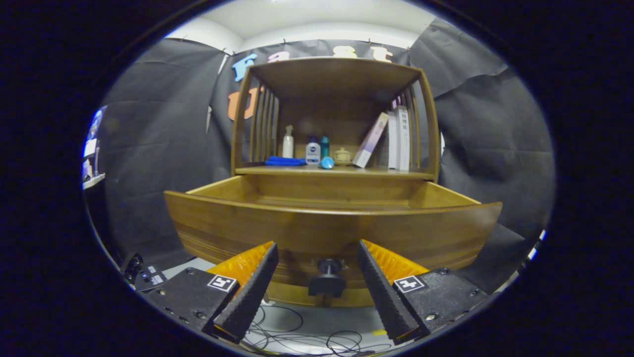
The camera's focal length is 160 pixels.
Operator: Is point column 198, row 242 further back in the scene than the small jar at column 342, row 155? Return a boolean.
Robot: false
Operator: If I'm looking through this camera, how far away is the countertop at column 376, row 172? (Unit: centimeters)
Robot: Close to 38.0cm.
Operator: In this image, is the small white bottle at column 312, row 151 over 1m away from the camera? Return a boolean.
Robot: false
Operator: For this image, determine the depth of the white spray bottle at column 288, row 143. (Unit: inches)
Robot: Roughly 26.1in.
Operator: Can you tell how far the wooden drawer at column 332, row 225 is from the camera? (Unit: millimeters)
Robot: Its depth is about 145mm.
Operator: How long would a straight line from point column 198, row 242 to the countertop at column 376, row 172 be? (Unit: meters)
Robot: Roughly 0.407m in a straight line.
